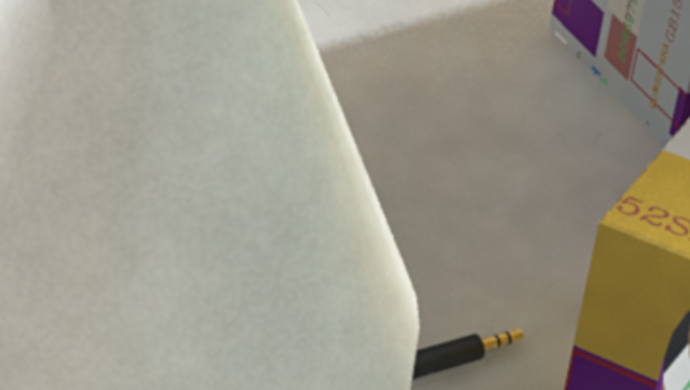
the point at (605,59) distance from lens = 68 centimetres.
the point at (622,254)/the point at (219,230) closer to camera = The point at (219,230).
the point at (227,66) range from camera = 24 centimetres.
